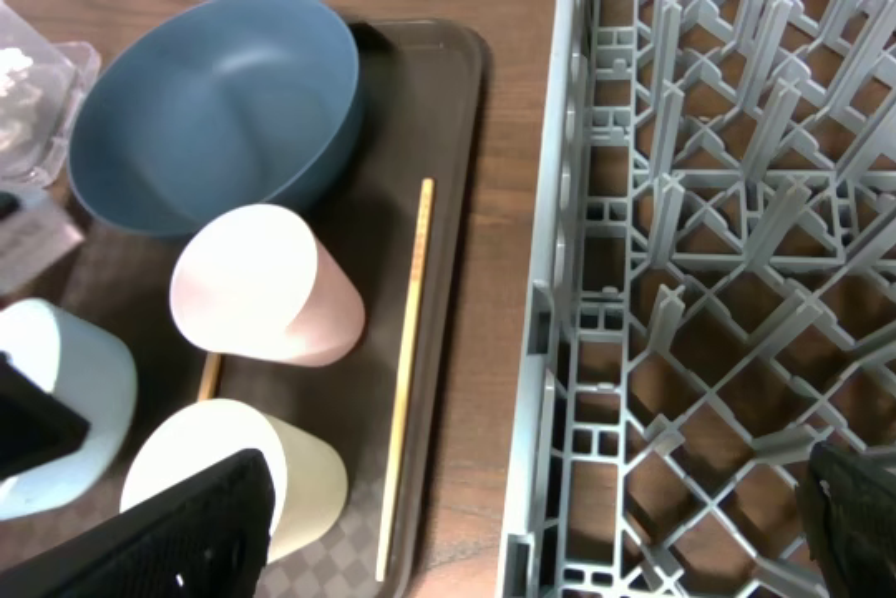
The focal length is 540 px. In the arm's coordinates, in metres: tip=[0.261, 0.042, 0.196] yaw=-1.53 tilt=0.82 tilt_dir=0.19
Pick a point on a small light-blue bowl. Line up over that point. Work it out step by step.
Small light-blue bowl: pixel (219, 118)
Spot straight below the gripper: (585, 505)
Gap right in the picture ≈ -0.266 m
Gap up in the picture ≈ 0.269 m
Picture right, in the arm's axes = (cos(yaw), sin(yaw)) = (cos(-1.53), sin(-1.53)) = (0.041, -0.999)
Picture up, in the arm's axes = (-sin(yaw), cos(yaw)) = (0.999, 0.041)
Move = gap right × picture right + gap up × picture up = -0.266 × (0.041, -0.999) + 0.269 × (0.999, 0.041) = (0.258, 0.277) m
Goal = tip + move = (0.261, 0.042) + (0.258, 0.277) = (0.519, 0.319) m
Distance to move = √(0.258² + 0.277²) = 0.379 m
Lined up before the move (within 0.02 m)? 0.379 ≥ 0.02, so no
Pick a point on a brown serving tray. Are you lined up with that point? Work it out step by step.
Brown serving tray: pixel (422, 55)
Spot straight below the gripper: (585, 505)
Gap right in the picture ≈ -0.112 m
Gap up in the picture ≈ 0.314 m
Picture right, in the arm's axes = (cos(yaw), sin(yaw)) = (cos(-1.53), sin(-1.53)) = (0.041, -0.999)
Picture up, in the arm's axes = (-sin(yaw), cos(yaw)) = (0.999, 0.041)
Move = gap right × picture right + gap up × picture up = -0.112 × (0.041, -0.999) + 0.314 × (0.999, 0.041) = (0.309, 0.125) m
Goal = tip + move = (0.261, 0.042) + (0.309, 0.125) = (0.570, 0.167) m
Distance to move = √(0.309² + 0.125²) = 0.333 m
Lined up (within 0.02 m)? 0.333 ≥ 0.02, so no
